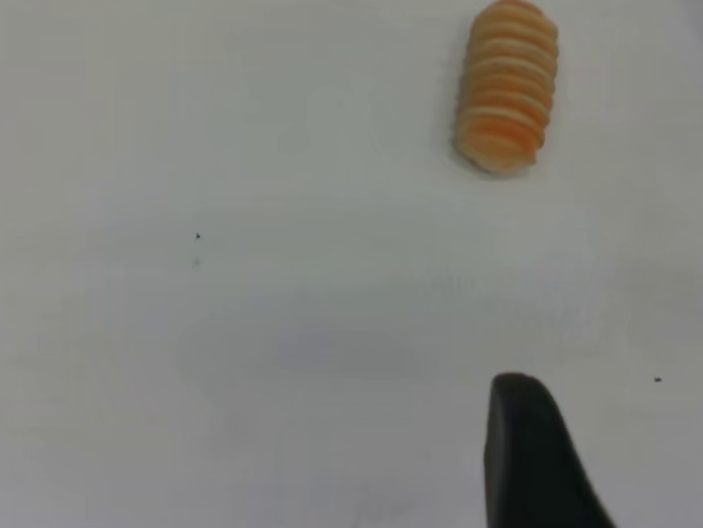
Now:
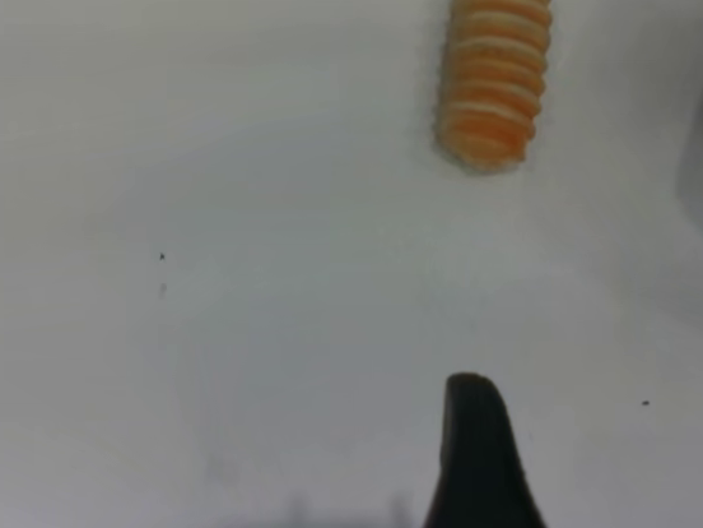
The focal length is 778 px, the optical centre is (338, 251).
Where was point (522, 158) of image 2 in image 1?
[534, 162]
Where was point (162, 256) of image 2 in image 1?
[197, 237]
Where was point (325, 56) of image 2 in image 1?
[355, 81]
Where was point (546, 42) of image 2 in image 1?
[554, 69]
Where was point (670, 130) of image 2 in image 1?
[670, 148]
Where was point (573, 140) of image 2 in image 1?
[581, 154]
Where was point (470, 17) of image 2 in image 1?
[485, 44]
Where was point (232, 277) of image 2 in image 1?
[262, 257]
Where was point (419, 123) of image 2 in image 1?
[439, 135]
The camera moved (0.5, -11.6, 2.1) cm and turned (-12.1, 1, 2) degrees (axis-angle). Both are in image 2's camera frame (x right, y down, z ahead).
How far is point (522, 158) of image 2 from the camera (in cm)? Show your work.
Same point in image 1: (534, 162)
Lens distortion: small
Without the rotation = (534, 162) rotated by (12.1, -1, -2) degrees = (523, -17)
Shift in y = -17 - 158 = -175 px
Pixels from centre = -17 - 251 = -268 px
Depth = (focal length * move down - pixels from centre * move ahead) / shift = (778 * (-11.6) - (-268) * 2.1) / (-175) = (-9024.8 - (-562.8)) / (-175) = -8462 / (-175) = 48.4 cm
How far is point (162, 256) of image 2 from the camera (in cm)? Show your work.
Same point in image 1: (197, 237)
Lens distortion: small
Without the rotation = (197, 237) rotated by (12.1, -1, -2) degrees = (176, 75)
Shift in y = 75 - 256 = -181 px
Pixels from centre = 75 - 251 = -176 px
Depth = (focal length * move down - pixels from centre * move ahead) / shift = (778 * (-11.6) - (-176) * 2.1) / (-181) = (-9024.8 - (-369.6)) / (-181) = -8655.2 / (-181) = 47.8 cm
